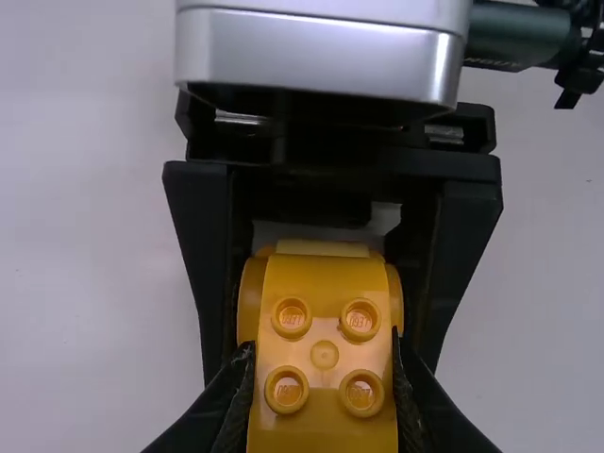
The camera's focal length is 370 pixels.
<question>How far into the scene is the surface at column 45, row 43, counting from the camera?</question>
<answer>Approx. 24.0 cm.</answer>
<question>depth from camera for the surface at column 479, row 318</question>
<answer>Approx. 15.4 cm.</answer>
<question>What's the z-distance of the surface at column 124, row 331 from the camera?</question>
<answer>Approx. 14.4 cm.</answer>
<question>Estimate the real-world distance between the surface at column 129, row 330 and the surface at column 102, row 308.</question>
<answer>Approx. 1.6 cm.</answer>
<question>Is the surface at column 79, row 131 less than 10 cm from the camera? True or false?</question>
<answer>False.</answer>
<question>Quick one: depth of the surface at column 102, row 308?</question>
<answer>Approx. 14.9 cm.</answer>
